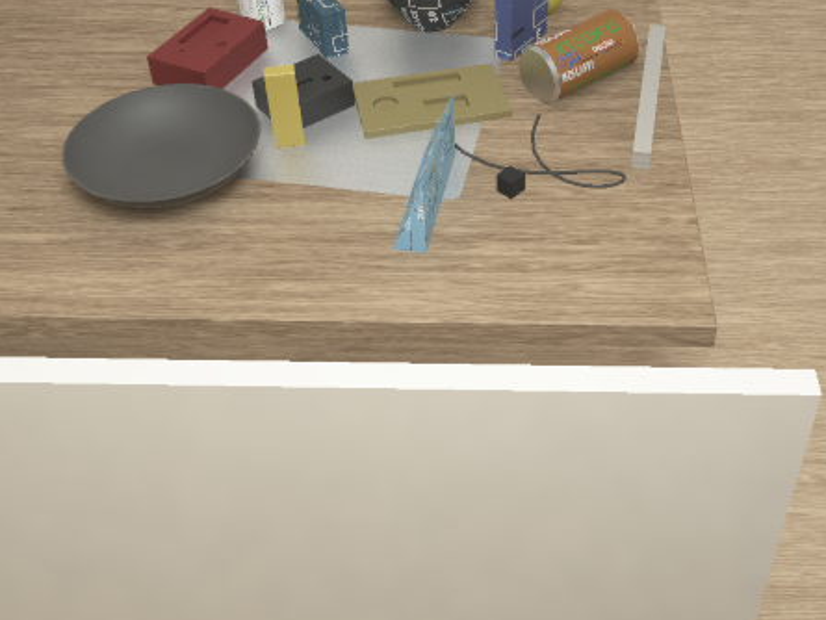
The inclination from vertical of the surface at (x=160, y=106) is 44°.
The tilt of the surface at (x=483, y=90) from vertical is 90°.
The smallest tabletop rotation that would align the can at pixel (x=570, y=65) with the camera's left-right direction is 36°.
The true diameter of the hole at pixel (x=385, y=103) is 1.1 inches.
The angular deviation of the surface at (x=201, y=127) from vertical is 61°.
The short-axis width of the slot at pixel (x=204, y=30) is 1.1 inches.
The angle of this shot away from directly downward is 44°.
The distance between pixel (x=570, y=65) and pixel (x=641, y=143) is 4.7 inches.
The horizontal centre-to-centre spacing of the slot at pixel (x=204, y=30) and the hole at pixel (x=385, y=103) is 9.1 inches.
